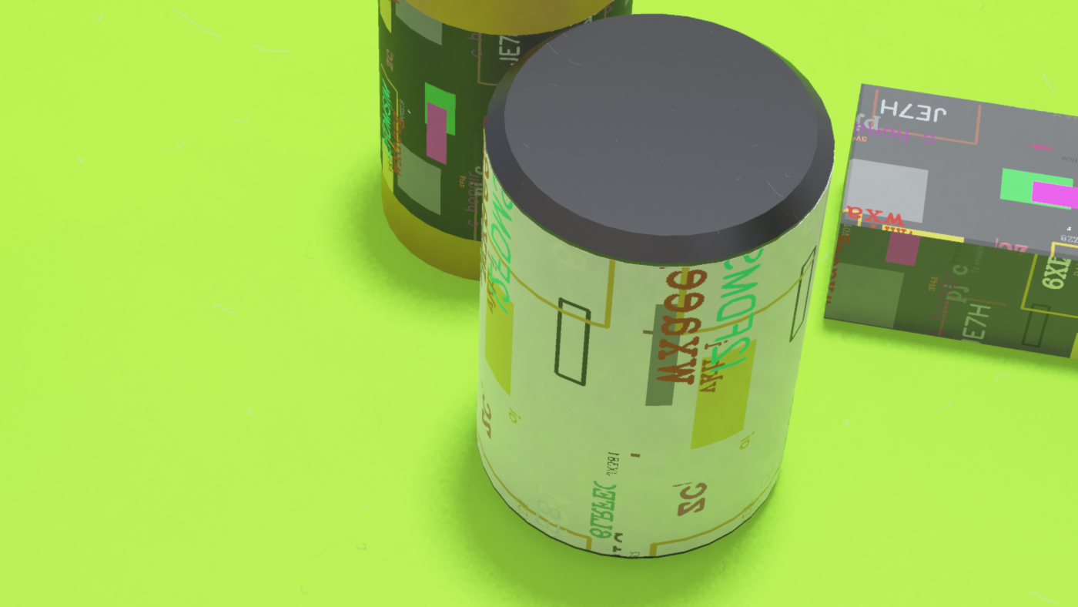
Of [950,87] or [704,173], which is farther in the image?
[950,87]

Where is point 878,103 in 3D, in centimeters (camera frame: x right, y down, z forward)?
(8.6, -5.0, 65.2)

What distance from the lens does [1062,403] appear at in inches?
25.11

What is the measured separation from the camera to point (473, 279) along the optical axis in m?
0.66

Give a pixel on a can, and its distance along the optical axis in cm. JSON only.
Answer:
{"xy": [646, 280], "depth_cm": 52.5}

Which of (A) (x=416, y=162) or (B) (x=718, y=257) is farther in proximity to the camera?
(A) (x=416, y=162)

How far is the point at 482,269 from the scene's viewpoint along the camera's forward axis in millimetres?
569

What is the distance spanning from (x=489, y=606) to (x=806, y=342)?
0.372 feet

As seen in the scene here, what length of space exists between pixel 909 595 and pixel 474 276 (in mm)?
139

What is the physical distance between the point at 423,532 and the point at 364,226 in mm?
99

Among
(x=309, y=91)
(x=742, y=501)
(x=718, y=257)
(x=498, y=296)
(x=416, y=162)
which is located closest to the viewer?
(x=718, y=257)

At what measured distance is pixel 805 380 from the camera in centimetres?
64.0

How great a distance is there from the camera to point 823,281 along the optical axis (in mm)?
662

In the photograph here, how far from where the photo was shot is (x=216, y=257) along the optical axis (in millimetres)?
660

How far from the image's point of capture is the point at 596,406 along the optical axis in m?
0.56

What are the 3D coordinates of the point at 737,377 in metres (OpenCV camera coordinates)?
(0.043, 0.016, 0.555)

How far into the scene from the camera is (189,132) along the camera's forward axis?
27.12 inches

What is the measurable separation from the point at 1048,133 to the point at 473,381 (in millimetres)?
157
